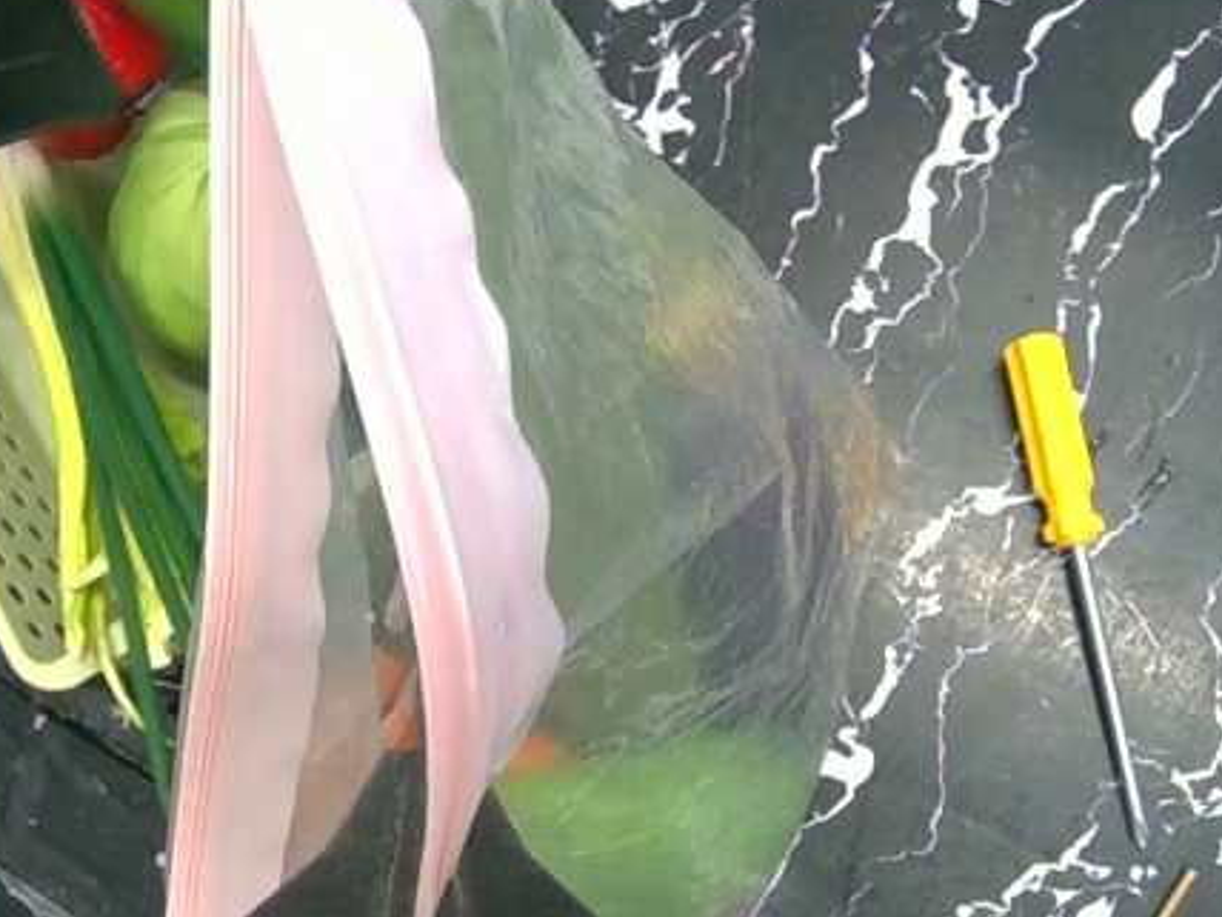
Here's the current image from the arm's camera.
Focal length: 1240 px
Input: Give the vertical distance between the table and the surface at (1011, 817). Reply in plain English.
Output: It's 0mm up.
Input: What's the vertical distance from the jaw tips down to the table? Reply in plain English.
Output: The tips are 293mm up.
